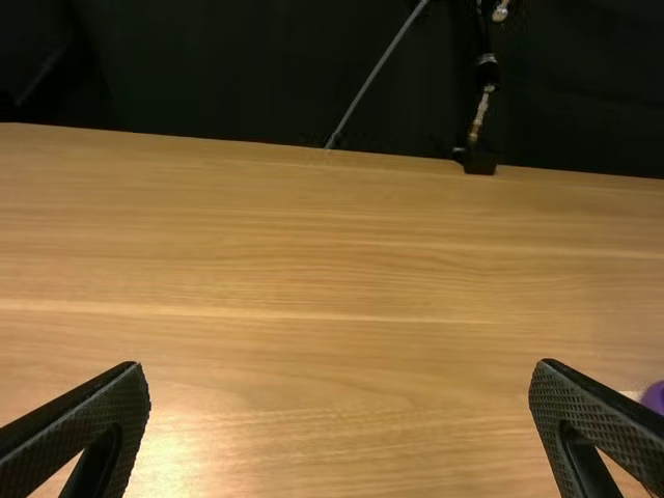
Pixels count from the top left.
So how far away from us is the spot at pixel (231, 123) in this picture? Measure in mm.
Roughly 625 millimetres from the viewpoint.

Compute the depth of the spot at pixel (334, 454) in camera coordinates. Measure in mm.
Maybe 228 millimetres.

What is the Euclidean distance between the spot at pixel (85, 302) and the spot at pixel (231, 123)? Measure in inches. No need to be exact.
approx 16 inches

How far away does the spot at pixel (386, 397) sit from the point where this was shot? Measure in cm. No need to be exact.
Close to 26 centimetres.

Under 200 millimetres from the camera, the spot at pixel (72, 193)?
no

